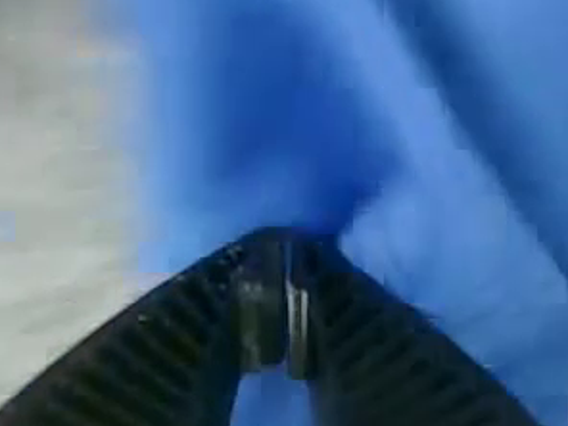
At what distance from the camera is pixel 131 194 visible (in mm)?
151

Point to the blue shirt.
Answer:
[476,43]

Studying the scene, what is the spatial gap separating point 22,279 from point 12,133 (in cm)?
2.8

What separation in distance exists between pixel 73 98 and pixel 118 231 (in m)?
0.025

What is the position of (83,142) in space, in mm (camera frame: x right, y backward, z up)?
(-33, -146, 12)

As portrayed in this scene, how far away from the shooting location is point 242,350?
4.75 inches

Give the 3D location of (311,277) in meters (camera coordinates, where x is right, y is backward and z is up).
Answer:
(0.004, -0.123, -0.009)

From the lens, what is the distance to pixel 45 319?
0.533 ft

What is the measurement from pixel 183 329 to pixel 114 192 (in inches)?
1.84

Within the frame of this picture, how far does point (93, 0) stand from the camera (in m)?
0.135

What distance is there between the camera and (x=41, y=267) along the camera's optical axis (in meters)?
0.157

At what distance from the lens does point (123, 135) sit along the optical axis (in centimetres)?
14.5

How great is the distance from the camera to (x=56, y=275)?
0.519ft

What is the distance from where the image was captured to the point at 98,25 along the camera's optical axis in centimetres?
13.7
